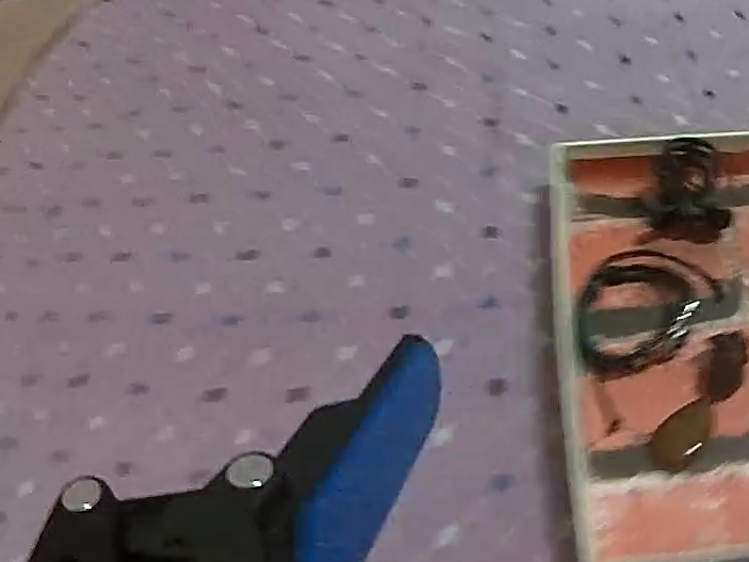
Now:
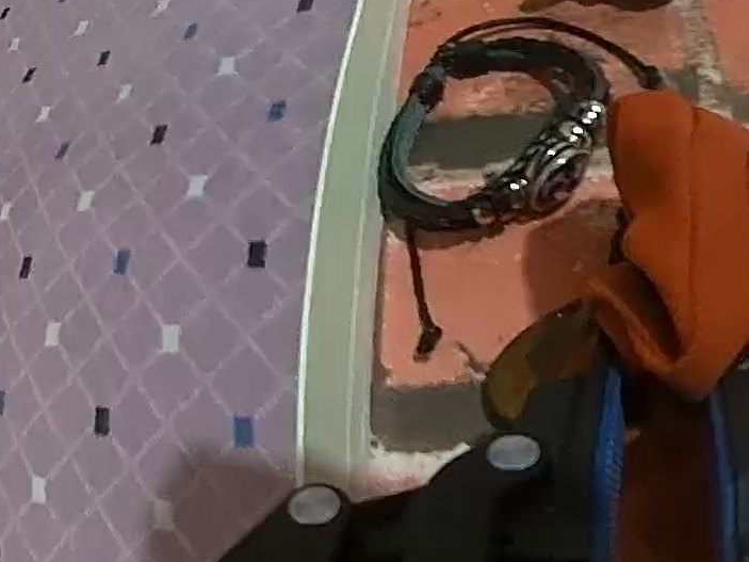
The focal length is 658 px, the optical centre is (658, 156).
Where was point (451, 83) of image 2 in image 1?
[604, 290]
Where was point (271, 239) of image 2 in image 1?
[505, 378]
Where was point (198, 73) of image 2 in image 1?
[418, 273]
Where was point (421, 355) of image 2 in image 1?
[609, 433]
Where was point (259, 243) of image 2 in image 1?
[497, 381]
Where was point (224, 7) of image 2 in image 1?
[423, 228]
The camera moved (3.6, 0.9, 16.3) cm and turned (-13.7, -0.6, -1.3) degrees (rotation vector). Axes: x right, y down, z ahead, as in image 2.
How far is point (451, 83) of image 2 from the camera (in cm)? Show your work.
Same point in image 1: (604, 290)
Lens distortion: too large to triangulate
Depth ≈ 19.4 cm
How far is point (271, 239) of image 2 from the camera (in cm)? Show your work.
Same point in image 1: (505, 378)
Lens distortion: too large to triangulate
Depth ≈ 16.4 cm
